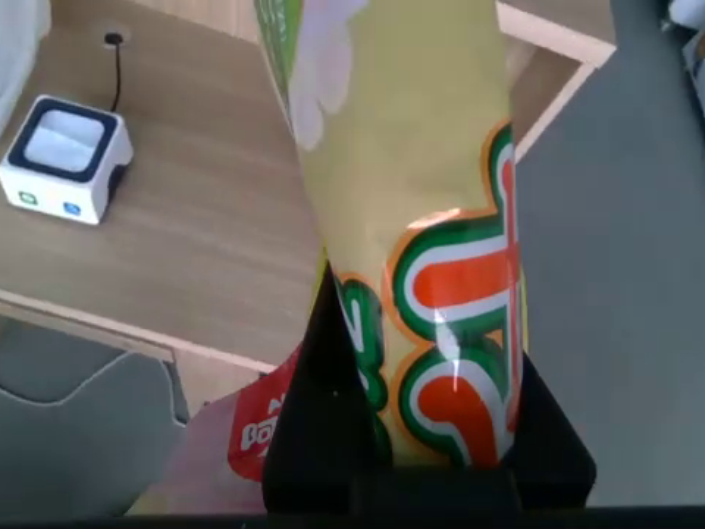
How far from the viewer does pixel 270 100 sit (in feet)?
2.224

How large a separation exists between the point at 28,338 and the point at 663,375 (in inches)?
74.94

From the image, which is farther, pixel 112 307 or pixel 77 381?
pixel 77 381

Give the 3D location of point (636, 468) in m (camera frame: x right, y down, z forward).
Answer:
(0.879, 0.630, 1.471)

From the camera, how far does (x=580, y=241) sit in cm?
161.5

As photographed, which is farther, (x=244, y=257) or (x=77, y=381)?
(x=77, y=381)

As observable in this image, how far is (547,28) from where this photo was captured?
1.626ft

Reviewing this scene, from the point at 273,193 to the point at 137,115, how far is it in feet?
0.661

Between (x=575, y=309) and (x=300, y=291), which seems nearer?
(x=300, y=291)

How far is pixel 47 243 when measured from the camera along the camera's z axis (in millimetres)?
506

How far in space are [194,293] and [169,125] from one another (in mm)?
237

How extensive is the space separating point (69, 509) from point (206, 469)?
44.59 inches

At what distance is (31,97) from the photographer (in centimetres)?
57.9

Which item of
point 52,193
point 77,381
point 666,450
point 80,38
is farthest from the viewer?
point 666,450

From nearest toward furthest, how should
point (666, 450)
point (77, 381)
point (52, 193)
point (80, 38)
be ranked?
point (52, 193), point (80, 38), point (77, 381), point (666, 450)

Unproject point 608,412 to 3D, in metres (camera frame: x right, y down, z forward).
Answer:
(0.822, 0.474, 1.528)

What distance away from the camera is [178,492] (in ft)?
0.318

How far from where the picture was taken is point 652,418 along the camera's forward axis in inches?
61.47

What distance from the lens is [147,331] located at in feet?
1.625

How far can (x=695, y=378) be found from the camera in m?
1.666

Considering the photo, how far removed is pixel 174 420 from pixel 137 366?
154mm

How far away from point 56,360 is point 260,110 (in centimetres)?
80.4

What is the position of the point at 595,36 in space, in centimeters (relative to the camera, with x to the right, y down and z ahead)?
(26.1, -24.5, 51.0)
